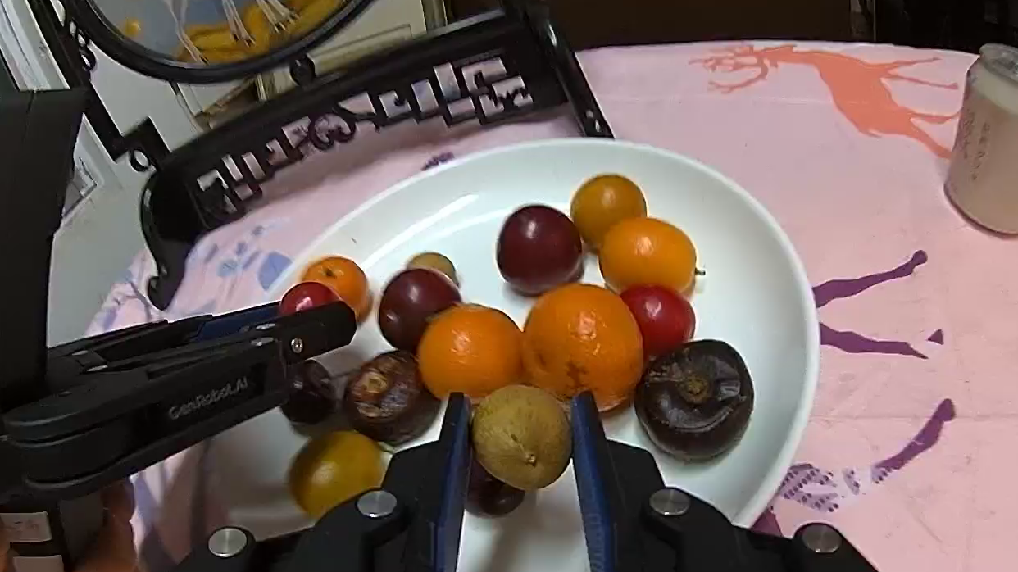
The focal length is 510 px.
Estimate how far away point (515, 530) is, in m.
0.158
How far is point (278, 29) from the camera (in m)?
0.295
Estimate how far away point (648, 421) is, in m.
0.157
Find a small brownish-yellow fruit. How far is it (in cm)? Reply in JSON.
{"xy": [521, 434], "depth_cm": 11.1}
